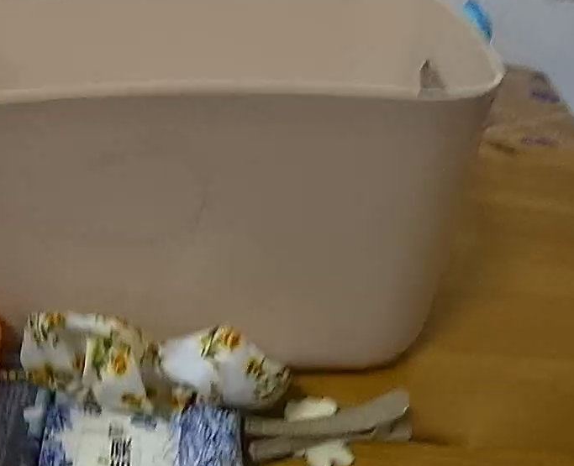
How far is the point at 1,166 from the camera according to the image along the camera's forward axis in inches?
6.58

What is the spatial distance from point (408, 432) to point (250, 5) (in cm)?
24.2

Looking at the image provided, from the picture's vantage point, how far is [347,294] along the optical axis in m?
0.204

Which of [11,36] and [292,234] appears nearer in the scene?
[292,234]

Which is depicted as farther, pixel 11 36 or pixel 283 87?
pixel 11 36

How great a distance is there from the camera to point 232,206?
0.179 metres

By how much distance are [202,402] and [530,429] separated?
0.125 meters

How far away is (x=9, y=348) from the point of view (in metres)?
0.209

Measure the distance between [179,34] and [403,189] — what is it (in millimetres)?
215

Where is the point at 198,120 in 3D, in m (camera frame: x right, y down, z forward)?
(-0.023, -0.030, 0.161)

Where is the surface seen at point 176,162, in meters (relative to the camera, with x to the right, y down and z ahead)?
(-0.030, -0.020, 0.169)

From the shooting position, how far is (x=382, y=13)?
1.058ft

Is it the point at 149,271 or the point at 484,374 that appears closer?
the point at 149,271

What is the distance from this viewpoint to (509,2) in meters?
0.569

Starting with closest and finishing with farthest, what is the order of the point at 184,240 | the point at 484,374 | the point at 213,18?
the point at 184,240, the point at 484,374, the point at 213,18

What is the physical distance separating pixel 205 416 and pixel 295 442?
0.114ft

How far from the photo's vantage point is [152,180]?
173 millimetres

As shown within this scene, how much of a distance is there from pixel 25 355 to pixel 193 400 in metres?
0.055

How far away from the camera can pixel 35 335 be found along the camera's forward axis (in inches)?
6.72

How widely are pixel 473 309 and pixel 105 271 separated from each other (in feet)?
0.543

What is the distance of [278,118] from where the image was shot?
16.2 cm

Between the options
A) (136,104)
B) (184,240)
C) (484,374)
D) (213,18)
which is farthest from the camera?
(213,18)

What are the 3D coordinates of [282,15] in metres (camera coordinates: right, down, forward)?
(-0.003, -0.122, 0.337)
